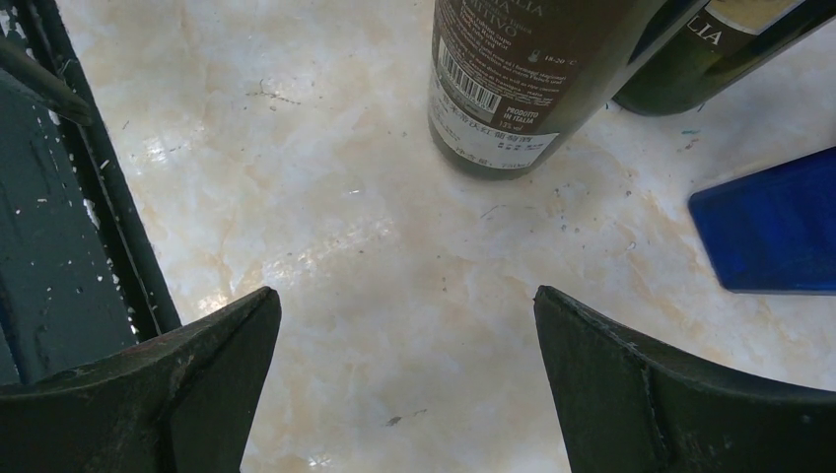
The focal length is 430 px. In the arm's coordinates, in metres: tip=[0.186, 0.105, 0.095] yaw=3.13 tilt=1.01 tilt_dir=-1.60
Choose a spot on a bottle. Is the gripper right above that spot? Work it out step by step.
Bottle: at (741, 30)
Where the gripper would land: (404, 299)
Offset right in the image: about 0.128 m
Offset up in the image: about 0.101 m
Image right, in the arm's axes = (cos(yaw), sin(yaw)) = (cos(3.13), sin(3.13)) = (-1.000, 0.012)
Image up, in the arm's axes = (-sin(yaw), cos(yaw)) = (-0.012, -1.000)
Move = offset right * image right + offset up * image up = 0.128 * (-1.000, 0.012) + 0.101 * (-0.012, -1.000) = (-0.129, -0.099) m
New position = tip + move = (0.186, 0.105) + (-0.129, -0.099) = (0.057, 0.006) m
Distance to move = sqrt((-0.129)^2 + (-0.099)^2) = 0.163 m
Lined up (within 0.02 m)? 0.163 >= 0.02, so no
